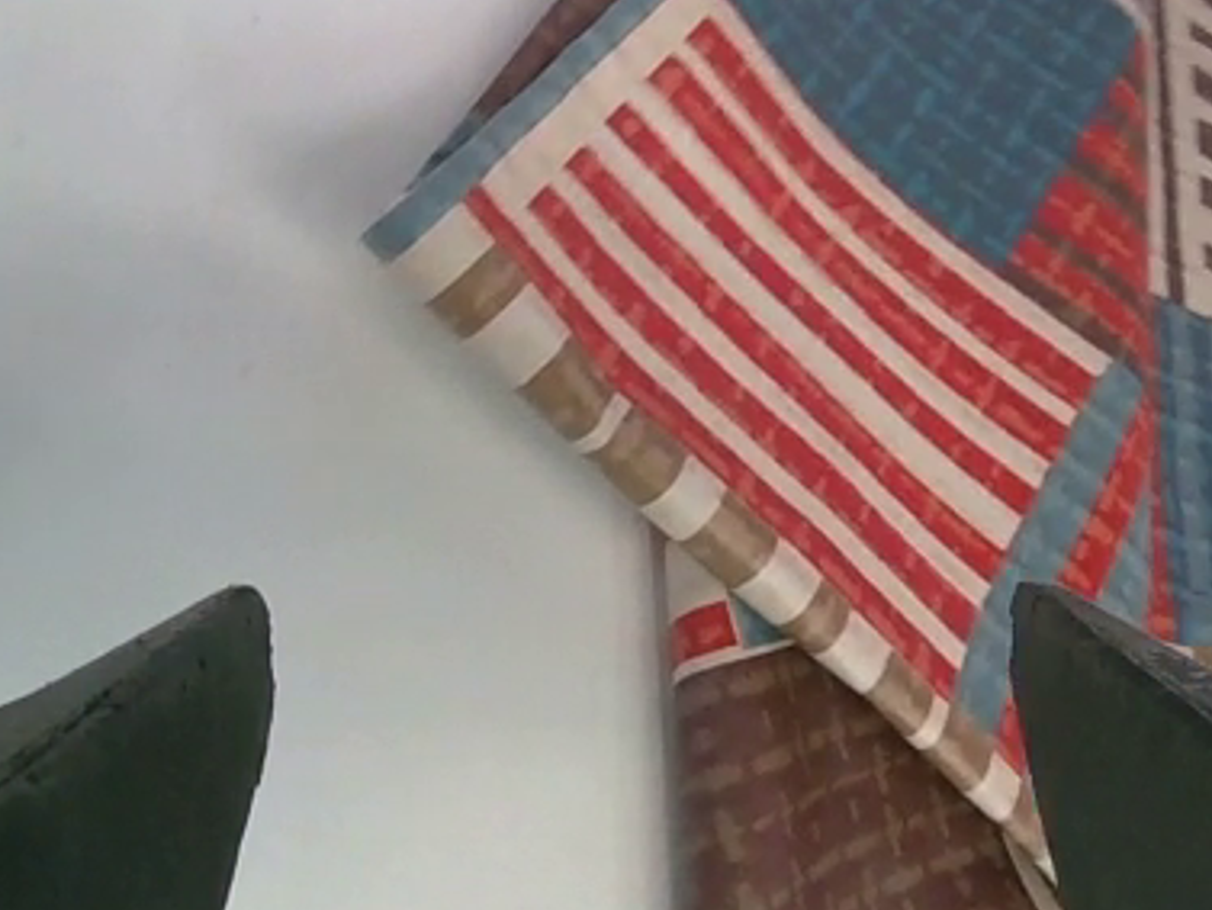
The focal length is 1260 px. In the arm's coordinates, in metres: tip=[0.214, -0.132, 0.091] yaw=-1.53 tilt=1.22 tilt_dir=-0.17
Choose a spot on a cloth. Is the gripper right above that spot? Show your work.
Cloth: pixel (908, 210)
Spot straight below the gripper: (391, 695)
Error right in the image ≈ 0.118 m
Error up in the image ≈ 0.120 m
Image right, in the arm's axes = (cos(yaw), sin(yaw)) = (cos(-1.53), sin(-1.53)) = (0.041, -0.999)
Image up, in the arm's axes = (-sin(yaw), cos(yaw)) = (0.999, 0.041)
Move = error right × image right + error up × image up = 0.118 × (0.041, -0.999) + 0.120 × (0.999, 0.041) = (0.125, -0.113) m
New position = tip + move = (0.214, -0.132) + (0.125, -0.113) = (0.339, -0.245) m
Distance to move = √(0.125² + (-0.113)²) = 0.169 m
Lined up (within 0.02 m)? 0.169 ≥ 0.02, so no
